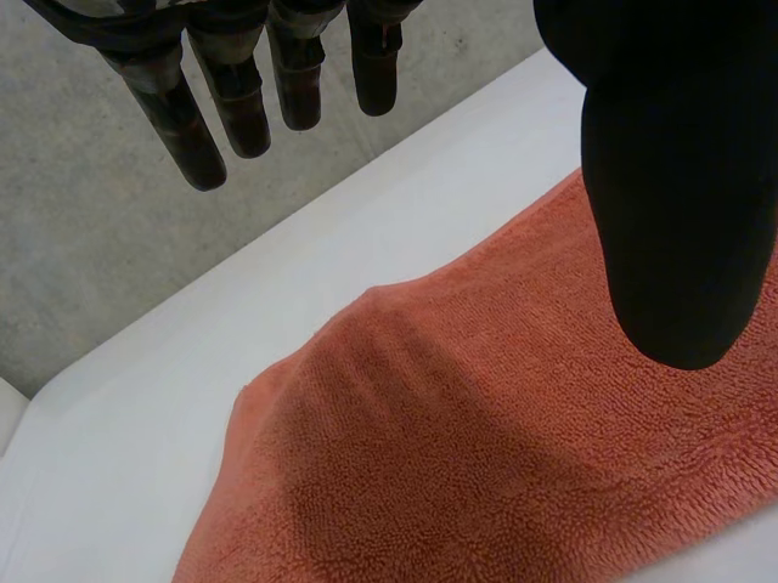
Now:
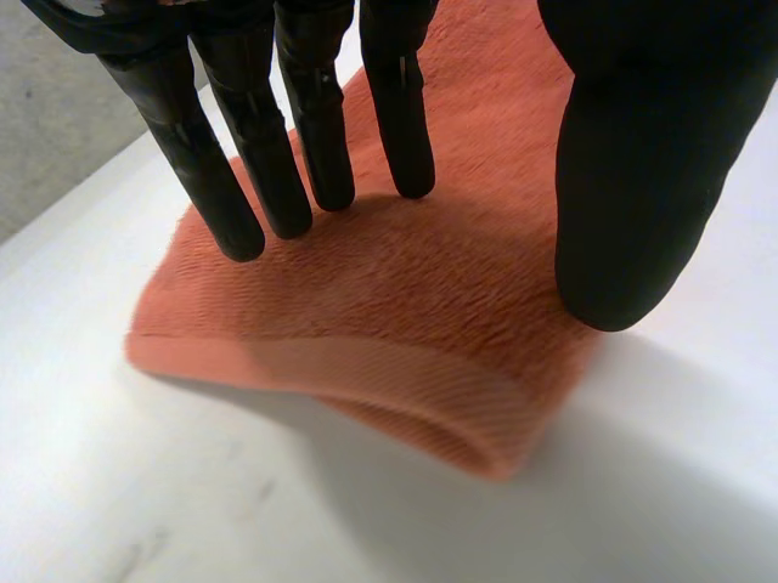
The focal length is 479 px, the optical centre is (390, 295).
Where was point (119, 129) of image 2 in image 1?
[276, 207]
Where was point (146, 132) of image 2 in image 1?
[299, 211]
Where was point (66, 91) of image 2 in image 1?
[242, 174]
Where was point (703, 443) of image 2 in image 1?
out of view
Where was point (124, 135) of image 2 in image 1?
[278, 213]
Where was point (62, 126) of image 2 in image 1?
[234, 202]
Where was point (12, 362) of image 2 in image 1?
[200, 416]
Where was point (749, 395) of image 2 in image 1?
out of view
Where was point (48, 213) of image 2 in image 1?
[210, 274]
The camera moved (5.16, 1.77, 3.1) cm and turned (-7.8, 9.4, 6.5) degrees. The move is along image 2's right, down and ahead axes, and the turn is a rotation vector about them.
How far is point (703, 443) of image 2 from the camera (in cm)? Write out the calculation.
Match in image 1: out of view, so can't triangulate
Estimated depth ≈ 13.0 cm
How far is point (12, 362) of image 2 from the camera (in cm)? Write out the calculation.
Match in image 1: (200, 416)
Lens distortion: small
Without the rotation = (200, 416) rotated by (7.8, -9.4, -6.5) degrees = (122, 382)
Parallax in x = 122 - 12 = 110 px
Pixels from centre = 122 - 390 = -268 px
Depth = (focal length * move right - pixels from centre * move ahead) / parallax = (479 * 5.16 - (-268) * 3.1) / 110 = (2471.64 - (-830.8)) / 110 = 3302.44 / 110 = 30.0 cm
